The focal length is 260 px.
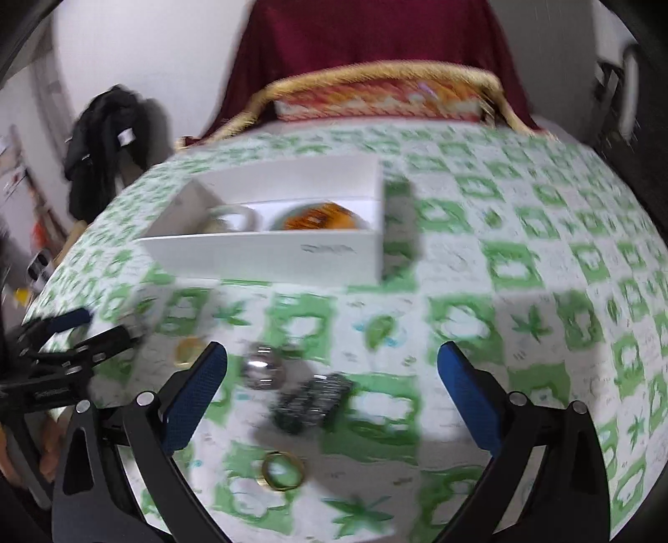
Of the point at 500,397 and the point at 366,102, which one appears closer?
the point at 500,397

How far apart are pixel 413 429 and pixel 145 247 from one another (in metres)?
0.22

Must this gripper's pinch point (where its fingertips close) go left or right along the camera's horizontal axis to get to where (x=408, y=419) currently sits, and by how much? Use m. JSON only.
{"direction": "right", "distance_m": 0.035}

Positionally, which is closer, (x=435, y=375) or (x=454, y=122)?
(x=435, y=375)

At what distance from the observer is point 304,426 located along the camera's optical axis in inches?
4.05

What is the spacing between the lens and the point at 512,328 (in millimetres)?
118

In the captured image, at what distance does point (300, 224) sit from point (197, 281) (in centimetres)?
9.4

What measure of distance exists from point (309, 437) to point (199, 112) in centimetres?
101.1

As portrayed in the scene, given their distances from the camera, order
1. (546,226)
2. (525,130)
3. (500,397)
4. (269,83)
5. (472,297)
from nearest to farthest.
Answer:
(500,397), (472,297), (546,226), (525,130), (269,83)

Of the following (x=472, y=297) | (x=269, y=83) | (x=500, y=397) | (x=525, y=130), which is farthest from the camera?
(x=269, y=83)

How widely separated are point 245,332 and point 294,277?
0.152 ft

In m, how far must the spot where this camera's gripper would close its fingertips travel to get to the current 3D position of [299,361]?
0.02

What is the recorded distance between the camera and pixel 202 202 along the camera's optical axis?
0.776 feet

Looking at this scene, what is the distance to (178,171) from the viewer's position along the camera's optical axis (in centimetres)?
38.1

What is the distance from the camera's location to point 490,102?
1.050 ft

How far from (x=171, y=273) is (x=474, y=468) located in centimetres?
24.8

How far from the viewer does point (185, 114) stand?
2.349ft

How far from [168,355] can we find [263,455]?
9.4cm

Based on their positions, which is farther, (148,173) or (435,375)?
(148,173)

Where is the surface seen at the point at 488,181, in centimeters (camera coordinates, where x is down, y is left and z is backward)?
(-9.2, -15.9, -21.3)

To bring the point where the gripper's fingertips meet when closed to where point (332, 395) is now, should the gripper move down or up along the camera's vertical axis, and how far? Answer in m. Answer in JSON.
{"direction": "down", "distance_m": 0.021}

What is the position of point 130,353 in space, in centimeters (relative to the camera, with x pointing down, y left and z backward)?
(6.1, 15.3, -14.3)

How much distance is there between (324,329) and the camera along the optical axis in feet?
0.47

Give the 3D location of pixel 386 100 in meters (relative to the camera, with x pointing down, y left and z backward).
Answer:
(-0.315, -0.100, -0.383)

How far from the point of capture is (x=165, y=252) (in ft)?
0.55

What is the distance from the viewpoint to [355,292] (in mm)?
156

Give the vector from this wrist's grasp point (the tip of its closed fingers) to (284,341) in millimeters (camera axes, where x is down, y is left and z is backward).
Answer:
(2, 28, -12)
